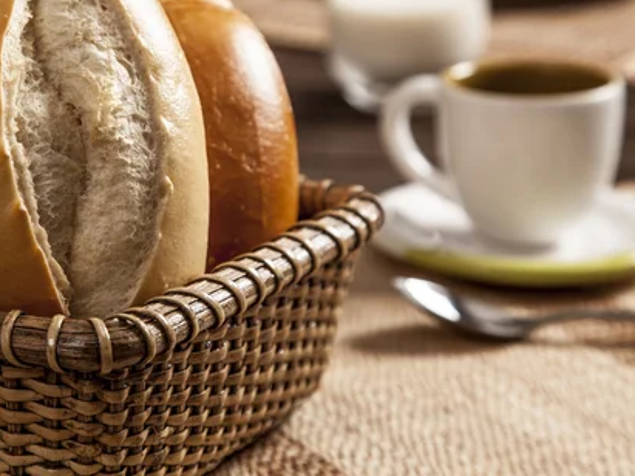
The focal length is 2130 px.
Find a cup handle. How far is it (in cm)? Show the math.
Position in the image: (404, 133)
Endpoints: (404, 82), (422, 183)
Apparent size = √((422 - 404)² + (183 - 82)²) = 103 px
Physical size ≈ 3.8 cm
Depth = focal length · physical size / apparent size = 2130 · 3.8 / 103 = 78.6 cm
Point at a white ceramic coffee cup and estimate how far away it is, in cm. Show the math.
Position in the image: (512, 150)
Endpoints: (382, 132), (617, 166)
Apparent size = √((617 - 382)² + (166 - 132)²) = 237 px
Physical size ≈ 8.4 cm
Depth = focal length · physical size / apparent size = 2130 · 8.4 / 237 = 75.5 cm
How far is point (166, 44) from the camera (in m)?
0.603
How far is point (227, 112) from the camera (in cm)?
63.5
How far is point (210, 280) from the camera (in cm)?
59.5
